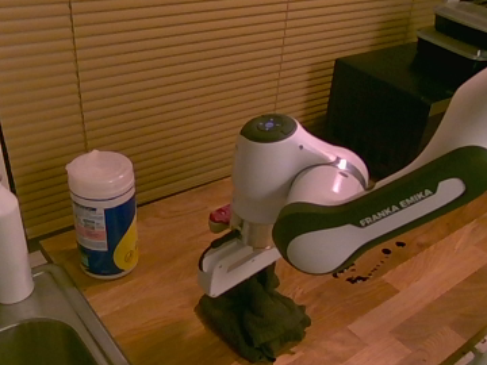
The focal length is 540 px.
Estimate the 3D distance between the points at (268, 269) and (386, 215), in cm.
31.8
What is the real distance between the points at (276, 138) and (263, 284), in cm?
31.3
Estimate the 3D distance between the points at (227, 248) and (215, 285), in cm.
5.9
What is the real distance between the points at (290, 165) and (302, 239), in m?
0.109
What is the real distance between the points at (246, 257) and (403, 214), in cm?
27.9
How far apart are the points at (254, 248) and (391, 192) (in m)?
0.268
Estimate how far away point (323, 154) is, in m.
0.668
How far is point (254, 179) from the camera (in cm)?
67.6
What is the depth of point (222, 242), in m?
0.739
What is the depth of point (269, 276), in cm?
86.8
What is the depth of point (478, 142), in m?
0.530
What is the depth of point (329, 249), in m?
0.602
